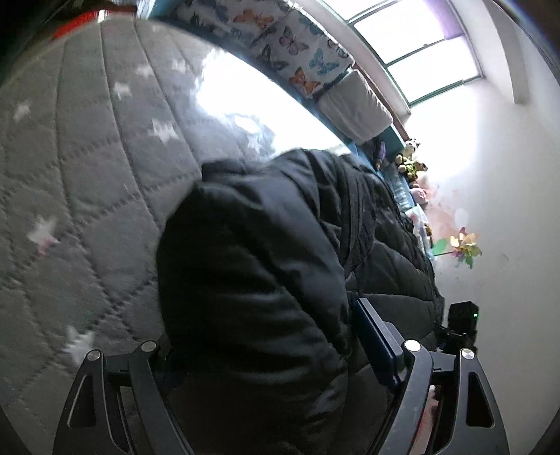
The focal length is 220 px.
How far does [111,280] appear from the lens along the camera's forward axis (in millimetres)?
114

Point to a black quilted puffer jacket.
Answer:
[259,273]

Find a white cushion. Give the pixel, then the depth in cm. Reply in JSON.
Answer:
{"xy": [354, 109], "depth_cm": 165.4}

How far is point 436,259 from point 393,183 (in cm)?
108.5

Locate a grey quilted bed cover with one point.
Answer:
[88,168]

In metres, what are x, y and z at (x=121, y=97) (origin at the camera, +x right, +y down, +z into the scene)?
(-0.164, -0.149, 0.138)

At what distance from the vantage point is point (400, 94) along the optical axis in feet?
7.028

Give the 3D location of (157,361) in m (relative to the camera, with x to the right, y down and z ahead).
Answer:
(-0.047, 0.046, 0.064)

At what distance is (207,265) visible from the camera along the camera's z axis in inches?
2.89

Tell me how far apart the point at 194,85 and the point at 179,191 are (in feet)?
0.551

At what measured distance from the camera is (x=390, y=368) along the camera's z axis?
0.063m

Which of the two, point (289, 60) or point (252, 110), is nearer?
point (252, 110)

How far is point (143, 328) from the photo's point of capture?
0.120m

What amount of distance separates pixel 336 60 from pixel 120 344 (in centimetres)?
201.0

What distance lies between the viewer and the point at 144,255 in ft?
0.447

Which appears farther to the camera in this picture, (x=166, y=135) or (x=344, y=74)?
(x=344, y=74)

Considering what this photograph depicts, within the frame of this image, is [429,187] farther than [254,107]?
Yes

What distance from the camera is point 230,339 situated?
0.068 meters

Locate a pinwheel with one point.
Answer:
[462,249]

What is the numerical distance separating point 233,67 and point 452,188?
2626 mm

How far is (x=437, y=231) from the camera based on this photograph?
1.883 m
